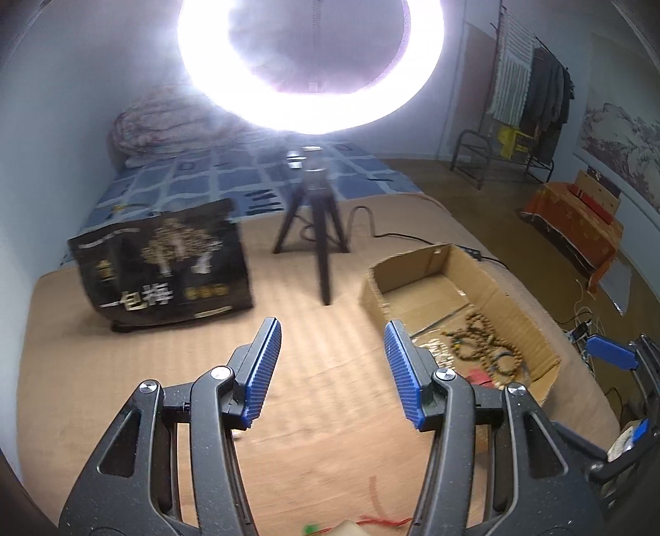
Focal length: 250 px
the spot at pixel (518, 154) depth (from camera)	1.58 m
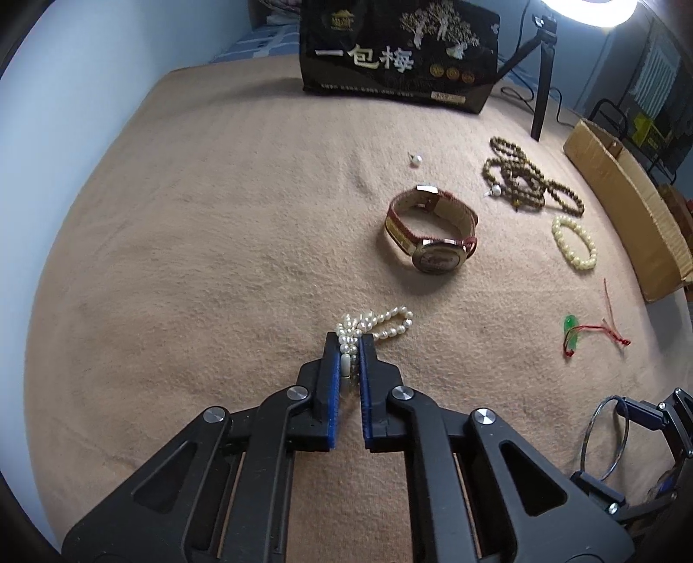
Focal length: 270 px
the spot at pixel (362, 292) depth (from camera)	0.15 m
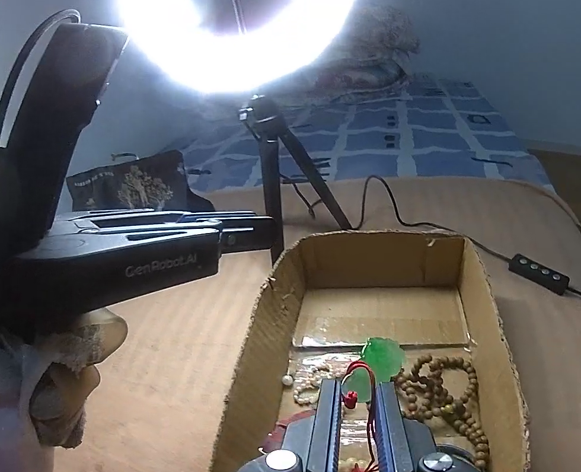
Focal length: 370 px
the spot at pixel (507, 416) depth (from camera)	0.17 m
